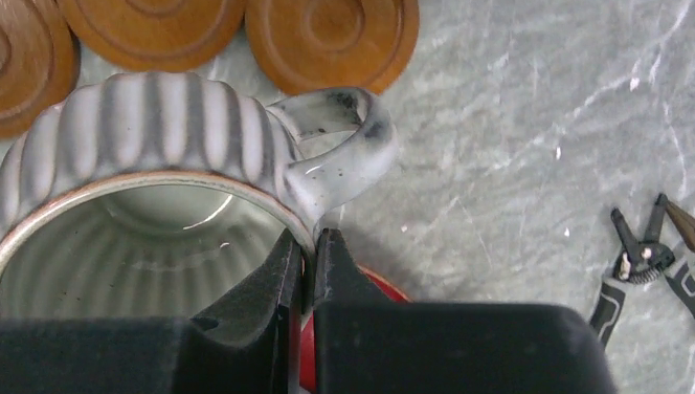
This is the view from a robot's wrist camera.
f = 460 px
checking depth order, the ribbed mug located at (x=142, y=161) or the spot at pixel (x=243, y=257) nearer the camera? Tell me briefly. Answer: Looks like the ribbed mug located at (x=142, y=161).
checking depth order, the spot at pixel (x=102, y=127) or the spot at pixel (x=52, y=332) nearer the camera? Tell me briefly. Answer: Looks like the spot at pixel (x=52, y=332).
checking depth order, the spot at pixel (x=655, y=380) or the spot at pixel (x=541, y=205) nearer the camera? Tell me briefly. Answer: Looks like the spot at pixel (x=541, y=205).
What is the distance between the camera and the spot at pixel (x=404, y=81)? Tell me briefly. Answer: It's roughly 308mm from the lens.
Camera-to-spot at pixel (x=515, y=140) range? Tell me briefly. Answer: Somewhere near 335mm.
How far would I have to move to get from the ribbed mug located at (x=142, y=161) to the spot at pixel (x=404, y=81) in a straight line? Tell me briefly. Answer: Close to 233mm.
